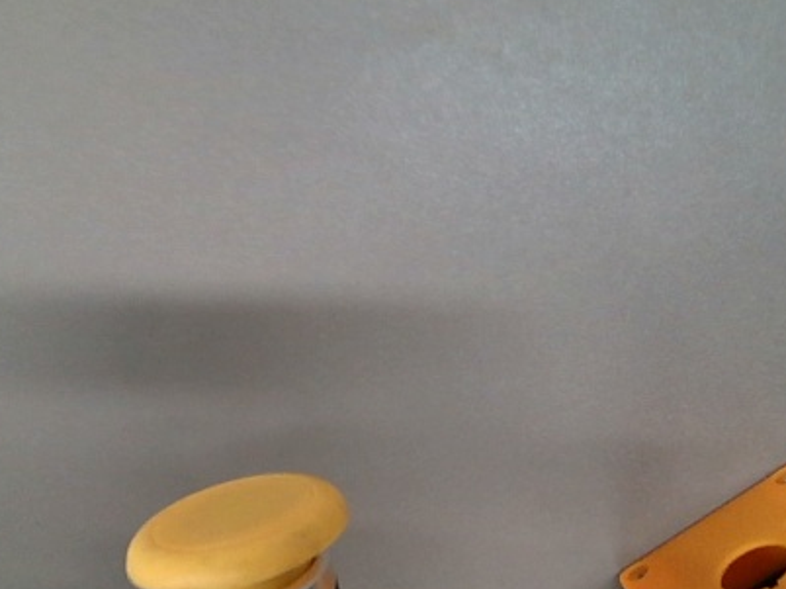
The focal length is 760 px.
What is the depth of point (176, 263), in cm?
23.5
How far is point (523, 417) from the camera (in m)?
0.241
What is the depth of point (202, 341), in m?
0.241
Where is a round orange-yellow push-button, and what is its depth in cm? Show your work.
Pixel: (239, 539)
Edge pixels: (127, 574), (347, 508)
Size in pixels = sqrt((347 - 127)^2 + (574 - 508)^2) = 230 px
Real size ≈ 4.0 cm
Distance = focal length * real size / size in pixels = 760 * 4.0 / 230 = 13.2 cm
